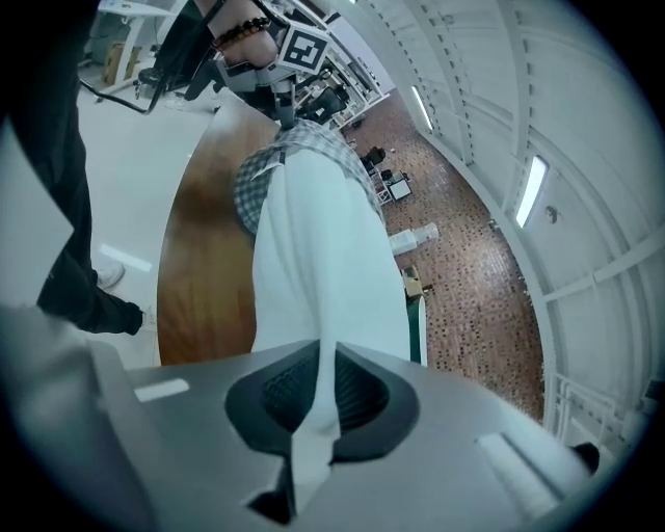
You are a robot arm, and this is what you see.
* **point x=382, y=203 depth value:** 377 cm
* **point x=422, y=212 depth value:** 317 cm
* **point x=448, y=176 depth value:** 297 cm
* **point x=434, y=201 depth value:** 305 cm
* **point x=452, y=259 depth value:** 258 cm
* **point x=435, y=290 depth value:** 262 cm
